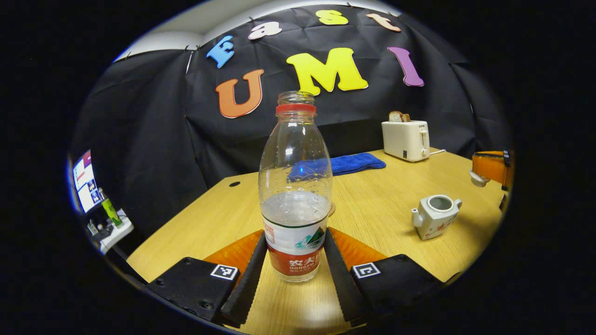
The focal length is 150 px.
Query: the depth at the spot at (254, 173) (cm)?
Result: 66.9cm.
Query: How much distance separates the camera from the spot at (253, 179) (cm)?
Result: 58.1cm.
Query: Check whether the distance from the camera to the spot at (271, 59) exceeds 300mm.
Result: Yes.
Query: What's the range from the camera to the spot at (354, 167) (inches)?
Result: 17.9in.
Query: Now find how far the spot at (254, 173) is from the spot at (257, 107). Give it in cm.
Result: 34.9cm.
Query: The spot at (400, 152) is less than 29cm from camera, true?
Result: No.
